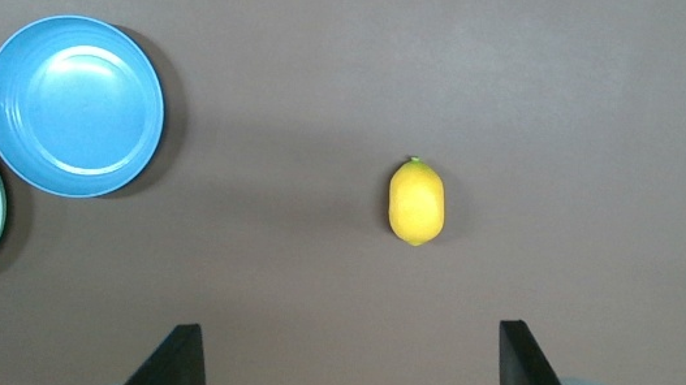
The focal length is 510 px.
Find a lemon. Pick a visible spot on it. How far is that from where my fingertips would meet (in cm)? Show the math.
Where the fingertips would meet: pixel (352, 328), depth ≈ 16.4 cm
Lemon: pixel (417, 202), depth ≈ 51.1 cm
Ahead = object depth - fingertip depth = 51.1 - 16.4 = 34.7 cm
Right of the fingertips ≈ 4.3 cm
Down from the fingertips ≈ -0.2 cm
Total distance = sqrt(ahead^2 + right^2 + down^2) = sqrt(34.7^2 + 4.3^2 + (-0.2)^2) = 35.0 cm
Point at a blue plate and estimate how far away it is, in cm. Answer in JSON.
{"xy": [74, 107], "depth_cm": 55.4}
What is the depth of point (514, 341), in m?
0.13
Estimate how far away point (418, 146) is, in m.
0.56
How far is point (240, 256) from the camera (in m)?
0.58
